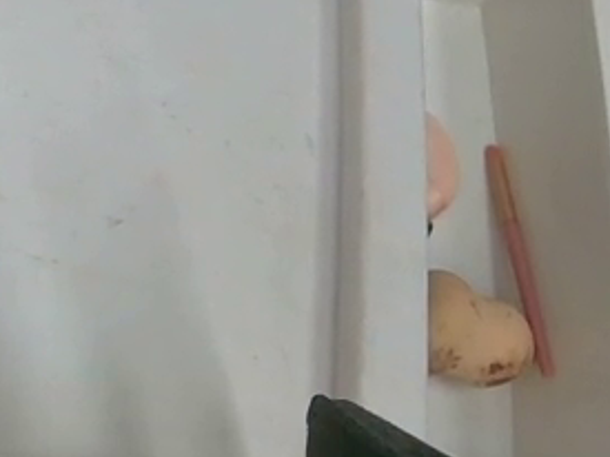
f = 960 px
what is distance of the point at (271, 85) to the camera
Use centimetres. 22cm
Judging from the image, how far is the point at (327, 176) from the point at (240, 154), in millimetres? 19mm
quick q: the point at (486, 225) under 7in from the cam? Nope
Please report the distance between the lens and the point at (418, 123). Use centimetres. 22cm
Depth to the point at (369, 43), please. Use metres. 0.22m
